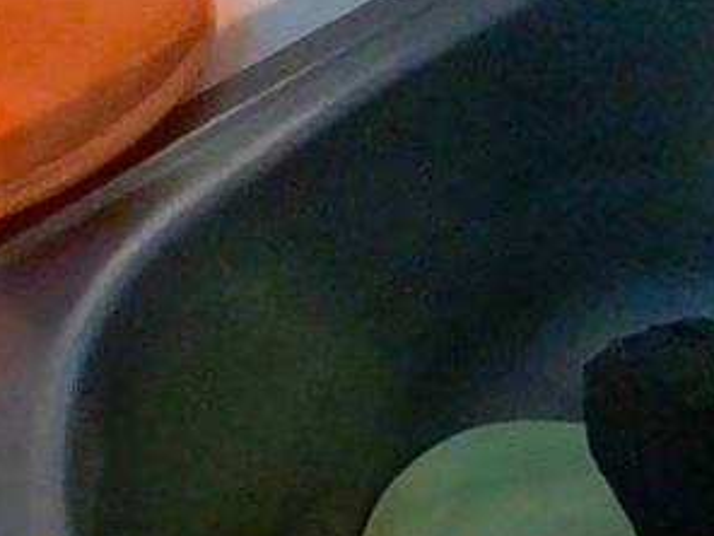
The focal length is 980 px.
Relative to the camera, the surface at <73, 505> sits at a depth of 17.6cm.
The z-distance from the camera to the orange plate located at <30, 54> is 30.2cm.
By my estimate, the surface at <606, 315> is 41.6cm from the camera.
